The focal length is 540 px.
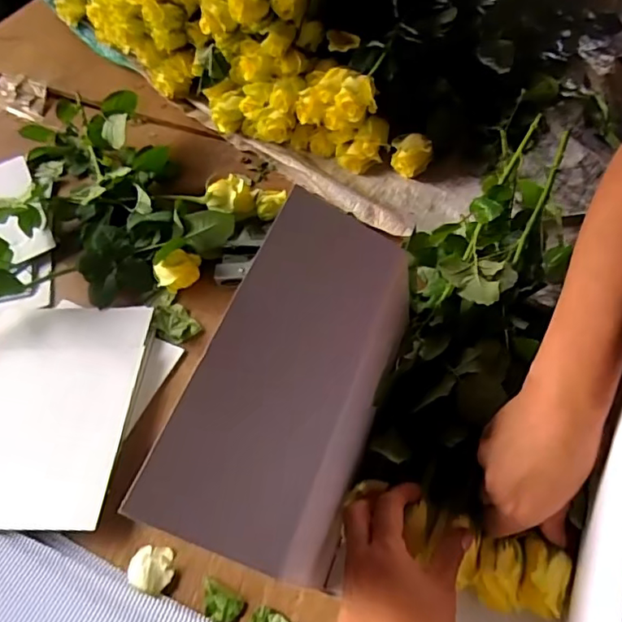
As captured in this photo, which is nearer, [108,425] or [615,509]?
[615,509]

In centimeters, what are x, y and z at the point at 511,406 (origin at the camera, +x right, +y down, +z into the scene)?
(13.1, 6.0, 35.1)

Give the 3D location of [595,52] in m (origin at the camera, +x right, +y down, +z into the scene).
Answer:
(0.402, -0.366, 0.697)

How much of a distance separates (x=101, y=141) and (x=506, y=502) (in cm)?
60.5

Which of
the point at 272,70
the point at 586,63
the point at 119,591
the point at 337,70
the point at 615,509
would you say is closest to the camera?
the point at 615,509

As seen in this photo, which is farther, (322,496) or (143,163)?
(143,163)

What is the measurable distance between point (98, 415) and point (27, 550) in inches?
4.33

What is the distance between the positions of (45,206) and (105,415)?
0.929ft

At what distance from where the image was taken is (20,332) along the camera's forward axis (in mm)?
575

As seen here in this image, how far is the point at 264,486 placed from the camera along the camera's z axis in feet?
1.005

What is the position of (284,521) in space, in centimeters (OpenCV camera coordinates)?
(-1.2, 10.8, 30.1)

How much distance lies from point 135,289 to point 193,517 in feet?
1.145

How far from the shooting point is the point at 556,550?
1.206ft

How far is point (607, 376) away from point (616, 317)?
0.115ft

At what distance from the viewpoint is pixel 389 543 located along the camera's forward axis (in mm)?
350

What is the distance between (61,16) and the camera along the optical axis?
0.828 m

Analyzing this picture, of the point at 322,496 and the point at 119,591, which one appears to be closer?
the point at 322,496

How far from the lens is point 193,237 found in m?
0.566

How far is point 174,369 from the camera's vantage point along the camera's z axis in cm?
54.6

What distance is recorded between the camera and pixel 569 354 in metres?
0.319

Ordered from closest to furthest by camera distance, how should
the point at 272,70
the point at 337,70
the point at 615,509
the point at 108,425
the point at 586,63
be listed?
the point at 615,509, the point at 108,425, the point at 337,70, the point at 272,70, the point at 586,63

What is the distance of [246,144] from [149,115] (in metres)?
0.167

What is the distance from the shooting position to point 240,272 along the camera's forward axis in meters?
0.562
